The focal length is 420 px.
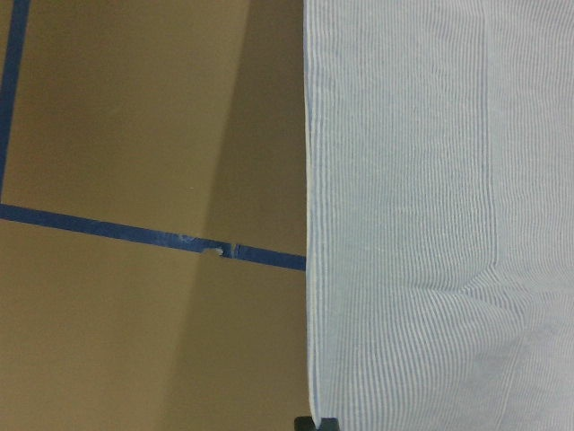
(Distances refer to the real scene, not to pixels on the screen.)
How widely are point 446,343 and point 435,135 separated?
135 mm

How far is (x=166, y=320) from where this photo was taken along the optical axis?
0.271 m

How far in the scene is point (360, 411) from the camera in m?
0.226

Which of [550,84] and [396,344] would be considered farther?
[550,84]

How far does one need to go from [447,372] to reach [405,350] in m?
0.030

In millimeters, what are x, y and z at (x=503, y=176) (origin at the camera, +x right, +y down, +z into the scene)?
(152, -29, 293)

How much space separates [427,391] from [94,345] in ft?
0.686

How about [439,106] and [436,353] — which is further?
[439,106]

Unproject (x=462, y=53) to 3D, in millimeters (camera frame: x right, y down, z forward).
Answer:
(121, -114, 288)

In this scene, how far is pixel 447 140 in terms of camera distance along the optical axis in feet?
0.927

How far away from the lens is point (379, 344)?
25.0cm

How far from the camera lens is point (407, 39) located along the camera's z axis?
0.280 meters

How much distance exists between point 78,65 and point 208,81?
0.081 meters

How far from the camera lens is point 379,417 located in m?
0.230

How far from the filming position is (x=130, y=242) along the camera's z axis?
0.268m

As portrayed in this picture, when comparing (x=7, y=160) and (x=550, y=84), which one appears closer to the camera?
(x=7, y=160)

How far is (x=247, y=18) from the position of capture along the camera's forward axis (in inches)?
10.66

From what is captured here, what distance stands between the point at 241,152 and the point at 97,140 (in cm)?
9.2

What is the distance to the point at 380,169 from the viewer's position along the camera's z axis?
0.898ft

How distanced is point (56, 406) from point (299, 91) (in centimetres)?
25.7

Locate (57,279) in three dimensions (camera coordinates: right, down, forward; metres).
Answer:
(-0.145, 0.039, 0.263)
